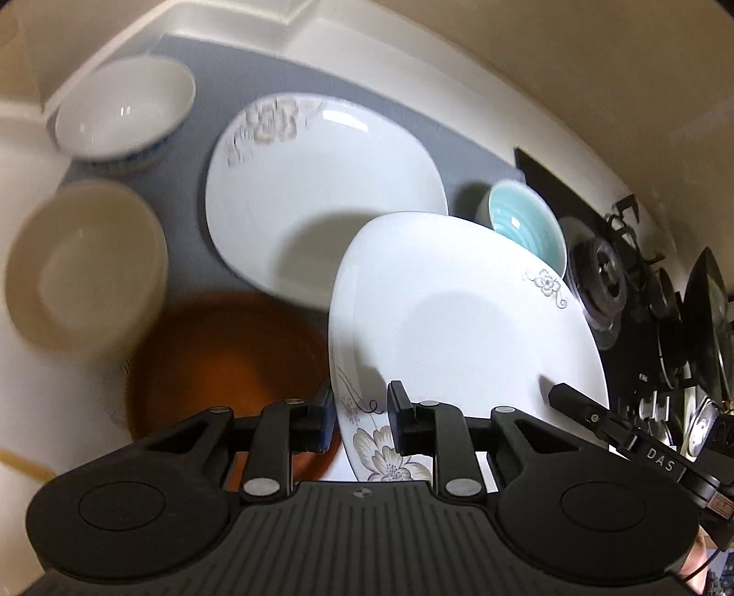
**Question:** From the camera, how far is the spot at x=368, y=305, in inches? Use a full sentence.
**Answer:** The spot at x=368, y=305 is at a depth of 6.8 inches.

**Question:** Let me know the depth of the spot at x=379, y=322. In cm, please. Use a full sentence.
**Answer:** The depth of the spot at x=379, y=322 is 17.3 centimetres.

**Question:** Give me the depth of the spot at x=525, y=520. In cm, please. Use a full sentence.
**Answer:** The z-distance from the camera to the spot at x=525, y=520 is 4.8 centimetres.

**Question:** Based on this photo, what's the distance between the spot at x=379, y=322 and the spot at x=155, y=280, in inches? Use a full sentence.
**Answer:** The spot at x=379, y=322 and the spot at x=155, y=280 sit about 5.0 inches from each other.

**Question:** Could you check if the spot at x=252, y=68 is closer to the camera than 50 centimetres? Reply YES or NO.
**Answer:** YES

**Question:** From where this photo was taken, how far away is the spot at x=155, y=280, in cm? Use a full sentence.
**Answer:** Relative to the camera, the spot at x=155, y=280 sits at a depth of 17.1 centimetres.

